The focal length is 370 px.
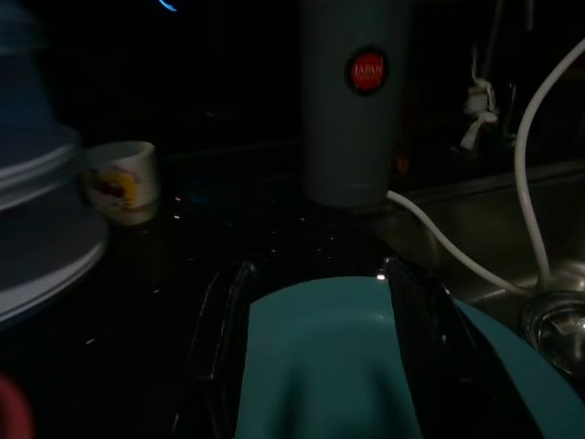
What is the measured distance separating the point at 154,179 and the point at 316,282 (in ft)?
0.797

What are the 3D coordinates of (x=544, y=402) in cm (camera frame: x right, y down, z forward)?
(14.1, 10.5, 20.7)

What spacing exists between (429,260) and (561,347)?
210 mm

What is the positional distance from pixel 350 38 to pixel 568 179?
1.564 ft

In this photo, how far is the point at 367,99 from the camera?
393mm

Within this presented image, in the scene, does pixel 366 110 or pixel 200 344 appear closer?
pixel 200 344

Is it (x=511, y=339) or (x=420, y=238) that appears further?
(x=420, y=238)

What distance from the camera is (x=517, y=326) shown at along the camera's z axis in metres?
0.524

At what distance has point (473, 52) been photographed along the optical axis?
1.830 ft

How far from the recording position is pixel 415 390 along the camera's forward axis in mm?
84

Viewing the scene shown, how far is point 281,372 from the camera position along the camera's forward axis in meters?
0.239

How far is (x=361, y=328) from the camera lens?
0.274 m

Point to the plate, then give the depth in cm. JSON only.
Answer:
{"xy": [320, 367], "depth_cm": 24.4}

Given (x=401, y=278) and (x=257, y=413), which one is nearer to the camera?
(x=401, y=278)

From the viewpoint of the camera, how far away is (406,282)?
0.094 meters

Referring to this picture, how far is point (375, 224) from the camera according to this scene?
494mm

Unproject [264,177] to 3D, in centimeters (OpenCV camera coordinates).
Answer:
(-4.5, -5.8, 54.2)

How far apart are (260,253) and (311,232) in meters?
0.066
